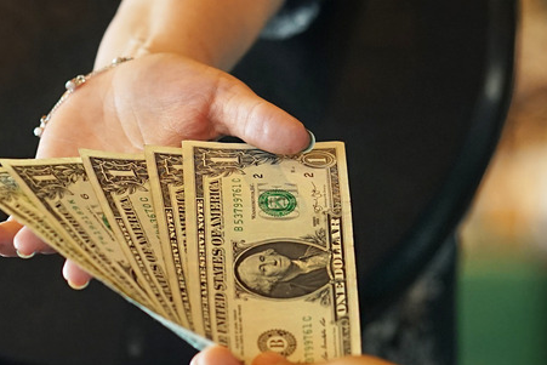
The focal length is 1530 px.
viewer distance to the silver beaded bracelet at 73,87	70.6 cm
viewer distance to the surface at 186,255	65.9 cm
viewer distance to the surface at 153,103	67.6 cm
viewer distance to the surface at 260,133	63.0 cm
